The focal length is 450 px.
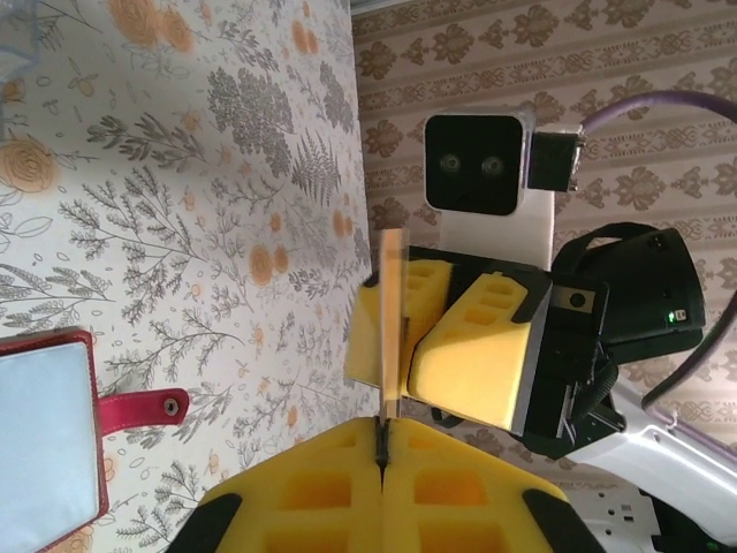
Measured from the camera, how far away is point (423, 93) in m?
0.784

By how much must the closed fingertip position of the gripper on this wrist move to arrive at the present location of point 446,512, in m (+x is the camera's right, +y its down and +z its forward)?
(0.008, -0.003, -0.034)

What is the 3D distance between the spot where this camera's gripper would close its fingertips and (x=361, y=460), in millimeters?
21

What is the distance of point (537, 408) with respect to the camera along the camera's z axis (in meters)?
0.184

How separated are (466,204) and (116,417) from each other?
0.232 meters

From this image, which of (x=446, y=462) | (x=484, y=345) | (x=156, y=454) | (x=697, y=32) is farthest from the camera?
(x=697, y=32)

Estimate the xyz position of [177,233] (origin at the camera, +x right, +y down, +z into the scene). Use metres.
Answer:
(-0.141, -0.032, 0.325)

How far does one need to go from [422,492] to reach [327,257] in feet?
1.709

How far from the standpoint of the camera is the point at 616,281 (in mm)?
233

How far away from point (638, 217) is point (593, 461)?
0.483 meters

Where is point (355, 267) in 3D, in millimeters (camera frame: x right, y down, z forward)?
(-26, -14, 685)

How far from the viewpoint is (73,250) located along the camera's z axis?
0.245 meters

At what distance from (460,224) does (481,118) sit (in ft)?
0.152

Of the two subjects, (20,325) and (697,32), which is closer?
(20,325)

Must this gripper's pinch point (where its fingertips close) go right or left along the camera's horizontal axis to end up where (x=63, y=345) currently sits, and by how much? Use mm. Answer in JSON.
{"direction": "left", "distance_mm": 159}

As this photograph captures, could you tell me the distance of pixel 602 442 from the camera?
0.310m

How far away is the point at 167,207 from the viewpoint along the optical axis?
0.316m

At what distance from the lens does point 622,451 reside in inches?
12.45

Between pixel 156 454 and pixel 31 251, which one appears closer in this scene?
pixel 31 251

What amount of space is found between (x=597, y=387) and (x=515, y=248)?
130mm

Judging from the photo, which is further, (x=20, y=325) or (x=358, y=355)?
(x=20, y=325)

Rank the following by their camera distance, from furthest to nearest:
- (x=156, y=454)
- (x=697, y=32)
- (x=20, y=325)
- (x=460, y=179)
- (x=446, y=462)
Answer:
(x=697, y=32)
(x=156, y=454)
(x=20, y=325)
(x=460, y=179)
(x=446, y=462)

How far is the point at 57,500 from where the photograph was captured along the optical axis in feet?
0.714

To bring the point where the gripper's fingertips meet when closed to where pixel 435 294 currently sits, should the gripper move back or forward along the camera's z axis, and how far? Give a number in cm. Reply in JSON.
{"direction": "forward", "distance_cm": 7.4}

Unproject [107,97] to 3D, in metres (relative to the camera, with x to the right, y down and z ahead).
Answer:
(-0.163, -0.111, 0.273)

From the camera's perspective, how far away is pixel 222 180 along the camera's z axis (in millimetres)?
381

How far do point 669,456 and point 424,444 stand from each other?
0.329 m
